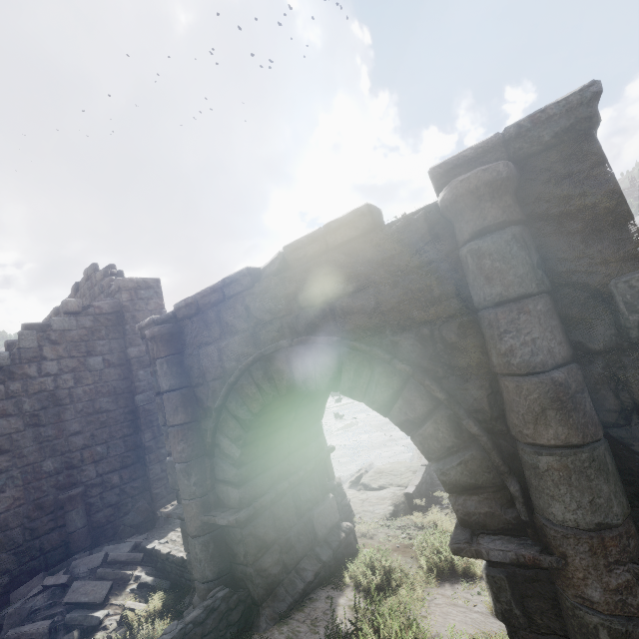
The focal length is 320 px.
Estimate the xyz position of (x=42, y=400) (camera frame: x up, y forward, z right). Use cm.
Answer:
(-209, 820, -711)

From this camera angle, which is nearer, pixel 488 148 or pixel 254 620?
pixel 488 148

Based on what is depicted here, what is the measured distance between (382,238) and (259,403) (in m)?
3.06

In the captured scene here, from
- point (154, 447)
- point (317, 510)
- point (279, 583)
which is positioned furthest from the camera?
point (154, 447)

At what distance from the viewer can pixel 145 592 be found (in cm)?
655

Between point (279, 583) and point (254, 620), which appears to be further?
point (279, 583)

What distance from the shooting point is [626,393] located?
2631mm

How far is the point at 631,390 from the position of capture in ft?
8.57

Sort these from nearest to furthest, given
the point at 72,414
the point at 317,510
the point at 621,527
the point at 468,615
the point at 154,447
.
1. the point at 621,527
2. the point at 468,615
3. the point at 317,510
4. the point at 72,414
5. the point at 154,447

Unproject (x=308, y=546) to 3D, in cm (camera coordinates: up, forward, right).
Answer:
(-452, 636, -23)

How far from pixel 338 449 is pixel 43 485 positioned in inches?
745

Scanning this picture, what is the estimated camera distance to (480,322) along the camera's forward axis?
123 inches

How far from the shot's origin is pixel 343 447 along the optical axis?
953 inches

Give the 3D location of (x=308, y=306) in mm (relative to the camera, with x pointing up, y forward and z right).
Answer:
(184, 4355, -157)

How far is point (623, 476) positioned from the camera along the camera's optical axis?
2.67m

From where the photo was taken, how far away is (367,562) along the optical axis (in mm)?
6215

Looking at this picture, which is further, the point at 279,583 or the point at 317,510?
the point at 317,510

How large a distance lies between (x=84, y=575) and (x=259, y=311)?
7.34 metres

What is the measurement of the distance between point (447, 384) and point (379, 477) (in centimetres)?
1159

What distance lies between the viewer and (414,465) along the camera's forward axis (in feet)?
47.1

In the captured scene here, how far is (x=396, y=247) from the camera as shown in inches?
143

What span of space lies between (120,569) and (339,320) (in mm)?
7796

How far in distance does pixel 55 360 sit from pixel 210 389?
19.6 feet
